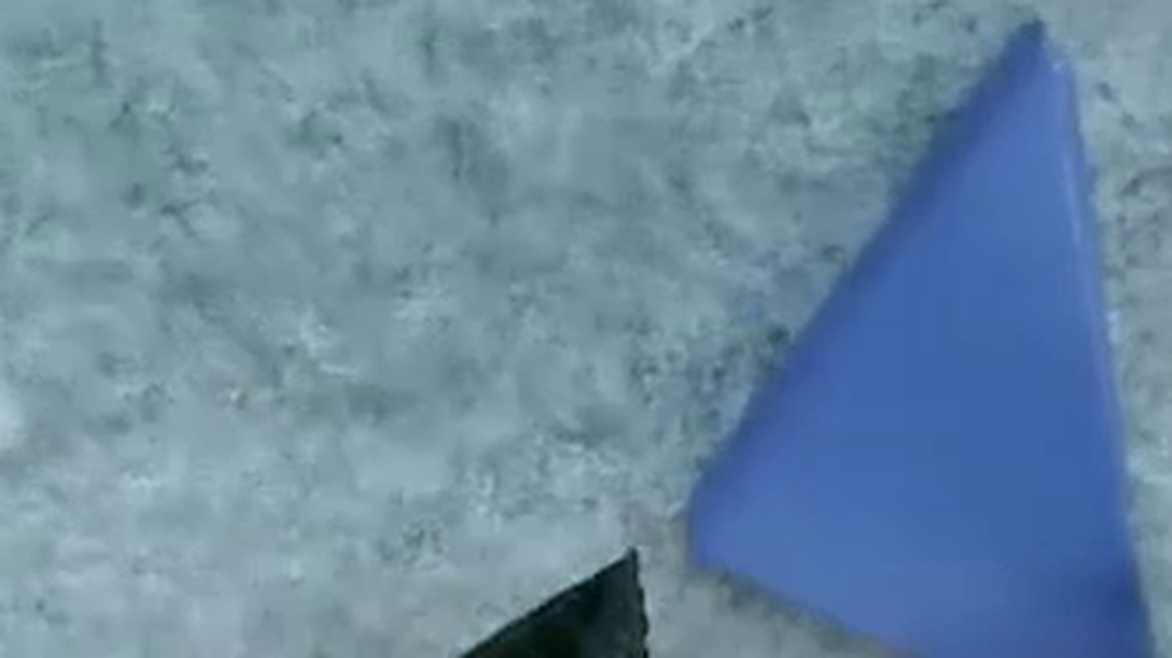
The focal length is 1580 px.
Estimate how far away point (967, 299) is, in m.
0.11
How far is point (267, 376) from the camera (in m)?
0.12
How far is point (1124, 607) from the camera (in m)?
0.13
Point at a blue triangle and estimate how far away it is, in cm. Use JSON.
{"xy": [963, 418], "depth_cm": 11.7}
